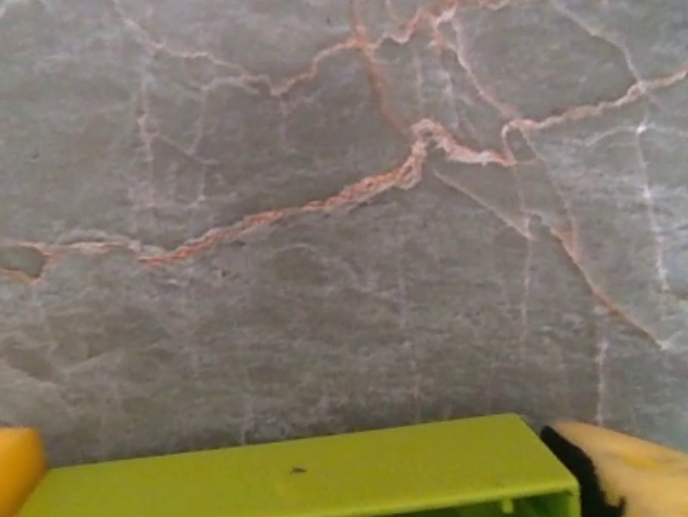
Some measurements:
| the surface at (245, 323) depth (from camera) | 9.4 centimetres |
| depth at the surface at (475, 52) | 9.1 centimetres |
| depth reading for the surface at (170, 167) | 9.0 centimetres |
